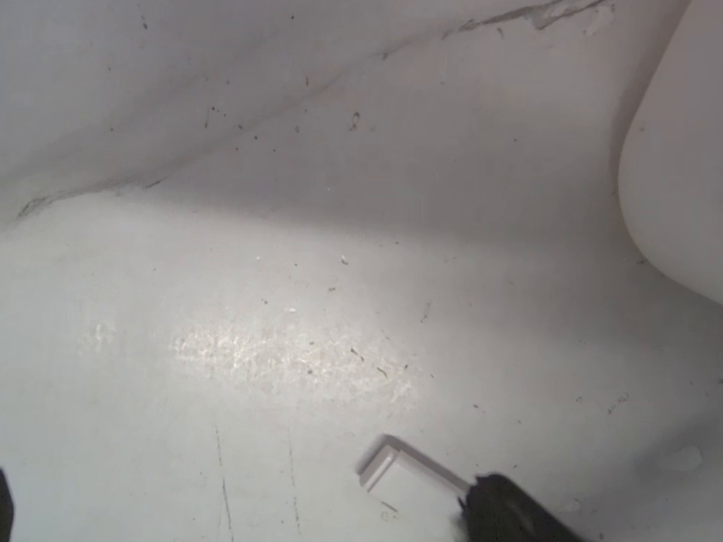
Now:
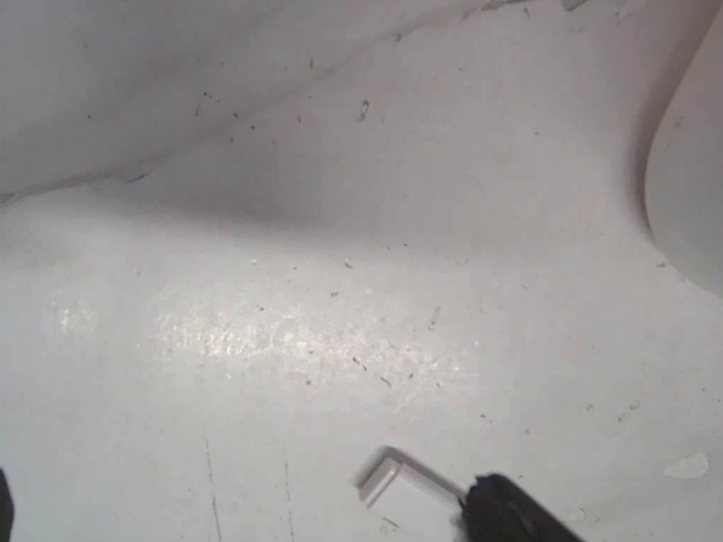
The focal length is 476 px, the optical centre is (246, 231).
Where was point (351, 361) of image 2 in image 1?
[349, 352]
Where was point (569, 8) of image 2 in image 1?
[540, 27]
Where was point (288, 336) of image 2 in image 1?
[290, 328]
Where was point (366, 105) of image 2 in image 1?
[357, 116]
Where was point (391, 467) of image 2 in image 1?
[389, 454]
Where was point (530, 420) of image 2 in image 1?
[521, 411]
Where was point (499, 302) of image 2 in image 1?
[487, 297]
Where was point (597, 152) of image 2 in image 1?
[573, 157]
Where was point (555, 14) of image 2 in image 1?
[527, 33]
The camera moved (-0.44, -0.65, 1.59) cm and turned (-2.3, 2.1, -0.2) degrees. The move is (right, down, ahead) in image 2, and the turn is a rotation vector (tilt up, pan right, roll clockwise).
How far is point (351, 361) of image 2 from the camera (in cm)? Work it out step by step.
Match in image 1: (349, 352)
Lens distortion: small, but non-square pixels can throw off triangulation
Depth ≈ 16.1 cm
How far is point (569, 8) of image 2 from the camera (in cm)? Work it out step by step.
Match in image 1: (540, 27)
Lens distortion: small, but non-square pixels can throw off triangulation
Depth ≈ 13.5 cm
